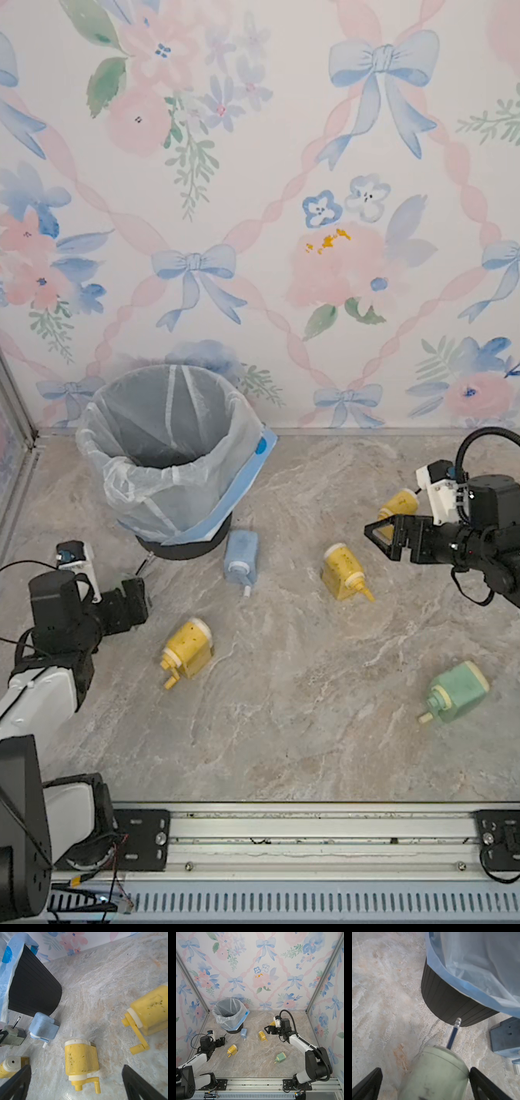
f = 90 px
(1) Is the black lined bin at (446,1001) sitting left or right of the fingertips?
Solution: right
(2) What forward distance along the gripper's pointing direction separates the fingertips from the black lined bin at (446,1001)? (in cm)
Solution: 9.7 centimeters
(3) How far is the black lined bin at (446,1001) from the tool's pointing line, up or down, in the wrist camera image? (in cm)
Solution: up: 3.6 centimeters
